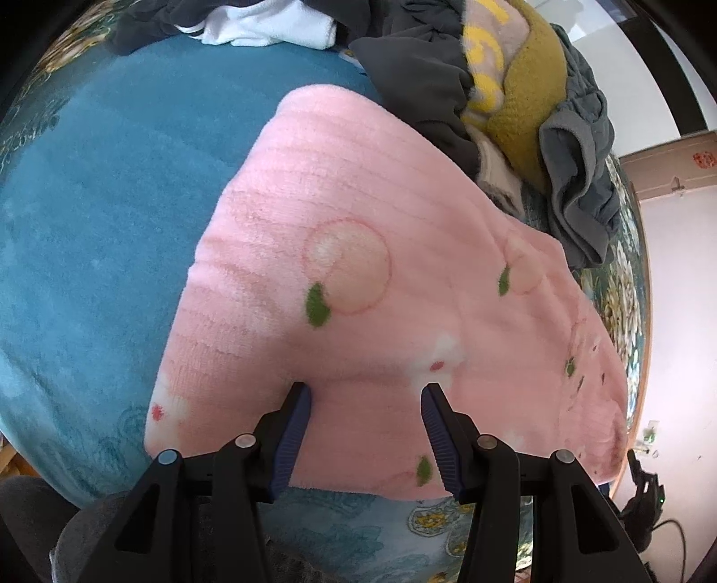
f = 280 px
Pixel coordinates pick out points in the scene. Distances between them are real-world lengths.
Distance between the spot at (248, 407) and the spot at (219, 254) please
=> 6.2 cm
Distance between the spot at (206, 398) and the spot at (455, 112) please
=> 24.1 cm
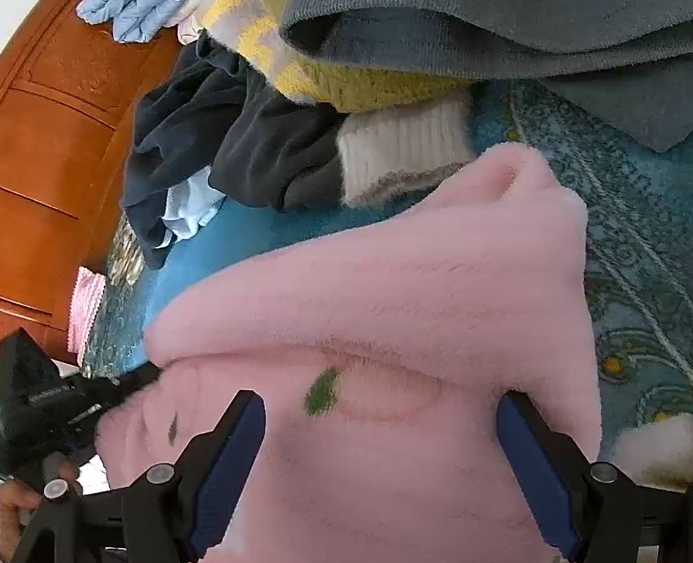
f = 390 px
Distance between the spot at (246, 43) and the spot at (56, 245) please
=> 84.4 cm
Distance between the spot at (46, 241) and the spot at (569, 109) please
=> 105.1 cm
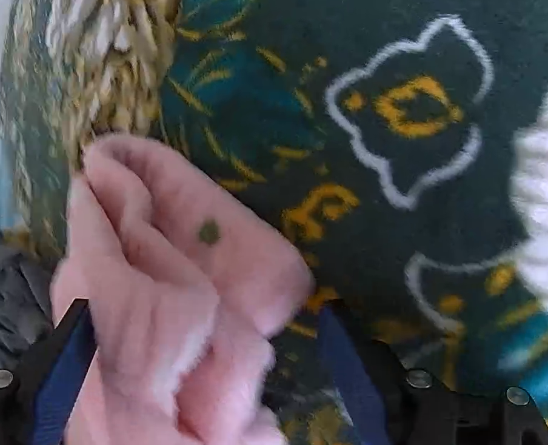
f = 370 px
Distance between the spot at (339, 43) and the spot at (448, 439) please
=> 11.1 cm
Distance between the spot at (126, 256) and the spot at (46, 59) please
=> 45.2 cm
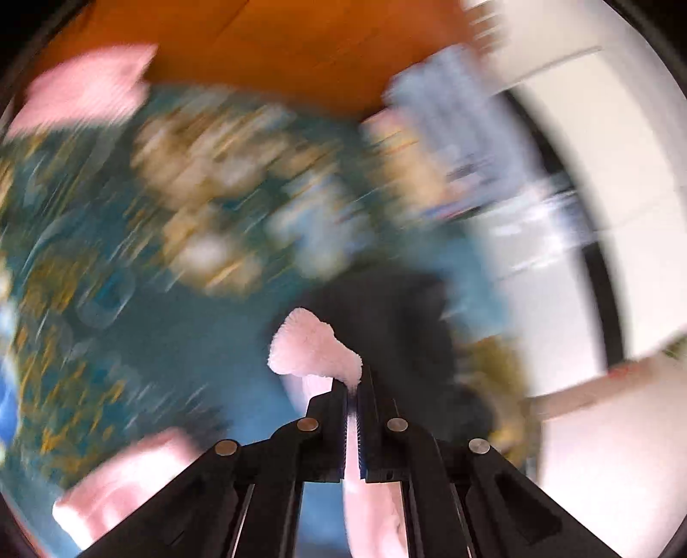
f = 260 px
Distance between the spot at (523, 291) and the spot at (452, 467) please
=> 176.1 cm
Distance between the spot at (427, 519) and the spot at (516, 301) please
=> 180.2 cm
